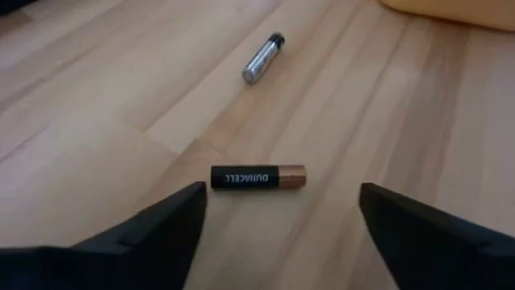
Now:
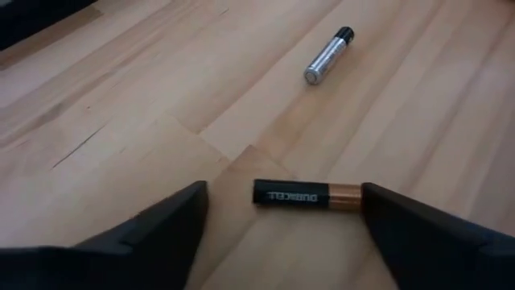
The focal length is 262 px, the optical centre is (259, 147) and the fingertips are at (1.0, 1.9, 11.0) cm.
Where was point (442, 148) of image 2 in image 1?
[360, 131]
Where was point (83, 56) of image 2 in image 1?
[15, 61]
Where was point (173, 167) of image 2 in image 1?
[121, 164]
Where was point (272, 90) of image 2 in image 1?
[214, 90]
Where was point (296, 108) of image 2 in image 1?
[236, 104]
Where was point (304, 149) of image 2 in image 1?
[246, 139]
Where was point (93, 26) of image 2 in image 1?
[24, 32]
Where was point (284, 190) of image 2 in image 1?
[239, 173]
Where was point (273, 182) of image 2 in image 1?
[227, 168]
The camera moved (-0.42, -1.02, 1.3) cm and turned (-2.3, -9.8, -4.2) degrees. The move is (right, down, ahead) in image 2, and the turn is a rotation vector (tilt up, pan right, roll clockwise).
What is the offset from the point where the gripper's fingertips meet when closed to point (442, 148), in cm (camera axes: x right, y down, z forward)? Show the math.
Match in image 1: (360, 131)
Lens distortion: small
Corrected for the turn = (360, 131) rotated by (2.3, 9.8, 4.2) degrees = (417, 128)
Disparity in x = 417 - 442 = -25 px
Pixels from centre = 417 - 259 = 158 px
Depth = (focal length * move right - pixels from centre * move ahead) / disparity = (262 * (-0.42) - 158 * 1.3) / (-25) = (-110.04 - 205.4) / (-25) = -315.44 / (-25) = 12.6 cm
Right of the camera = (x - centre x) * depth / focal length = (442 - 259) * 12.6 / 262 = 8.8 cm
Down from the camera = (y - centre y) * depth / focal length = (148 - 147) * 12.6 / 262 = 0.0 cm
From the fingertips = (right, down, depth) - fingertips = (8.8, 0.0, 12.6) - (1.0, 1.9, 11.0) = (7.8, -1.9, 1.6) cm
Is that point where the fingertips would close? no
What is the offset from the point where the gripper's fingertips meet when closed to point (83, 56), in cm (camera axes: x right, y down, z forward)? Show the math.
Match in image 1: (15, 61)
Lens distortion: small
Corrected for the turn = (15, 61) rotated by (2.3, 9.8, 4.2) degrees = (91, 47)
Disparity in y = 47 - 56 = -9 px, too small to triangulate
Depth ≈ 14.6 cm
Right of the camera ≈ -10.0 cm
Down from the camera ≈ -5.1 cm
From the fingertips = (right, down, depth) - fingertips = (-10.0, -5.1, 14.6) - (1.0, 1.9, 11.0) = (-11.0, -7.0, 3.6) cm
Is that point where the fingertips would close? no
